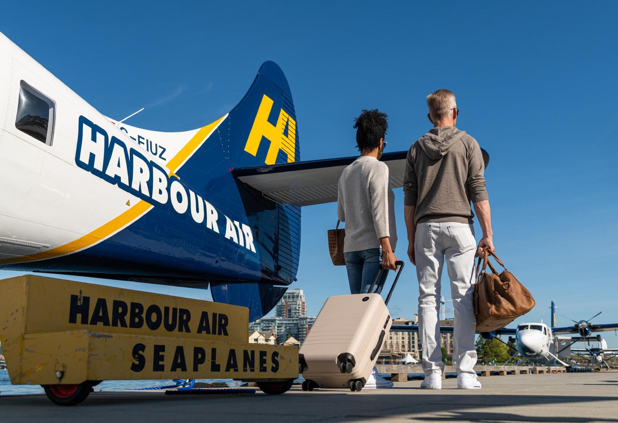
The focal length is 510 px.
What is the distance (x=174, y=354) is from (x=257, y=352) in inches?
26.5

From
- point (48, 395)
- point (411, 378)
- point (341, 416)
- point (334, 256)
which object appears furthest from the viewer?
point (411, 378)

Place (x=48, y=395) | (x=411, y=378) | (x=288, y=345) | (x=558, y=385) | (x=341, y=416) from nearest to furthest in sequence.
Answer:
(x=341, y=416), (x=48, y=395), (x=288, y=345), (x=558, y=385), (x=411, y=378)

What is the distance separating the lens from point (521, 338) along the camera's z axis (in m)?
28.9

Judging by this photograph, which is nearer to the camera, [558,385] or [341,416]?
[341,416]

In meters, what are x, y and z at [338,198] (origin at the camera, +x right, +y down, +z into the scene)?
(0.27, -0.12, 4.62)

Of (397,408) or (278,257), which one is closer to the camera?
(397,408)

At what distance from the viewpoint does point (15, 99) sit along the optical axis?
12.1ft

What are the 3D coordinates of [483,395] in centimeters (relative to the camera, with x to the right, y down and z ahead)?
(92, 96, 269)

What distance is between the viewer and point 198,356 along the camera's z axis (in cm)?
283

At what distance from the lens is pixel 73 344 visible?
2.28 meters

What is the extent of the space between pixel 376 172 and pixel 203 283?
10.4 ft

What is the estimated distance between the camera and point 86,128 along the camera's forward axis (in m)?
4.28

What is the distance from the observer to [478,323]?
140 inches

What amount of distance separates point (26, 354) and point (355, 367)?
6.44 ft

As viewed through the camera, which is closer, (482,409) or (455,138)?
(482,409)

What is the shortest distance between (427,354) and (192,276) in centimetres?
333

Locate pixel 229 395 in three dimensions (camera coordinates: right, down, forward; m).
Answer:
(-0.53, 1.22, 3.39)

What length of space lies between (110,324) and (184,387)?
9.19ft

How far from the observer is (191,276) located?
6.05 meters

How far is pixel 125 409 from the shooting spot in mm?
2129

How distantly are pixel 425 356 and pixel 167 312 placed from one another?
179 centimetres

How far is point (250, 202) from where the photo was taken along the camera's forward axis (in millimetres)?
7422
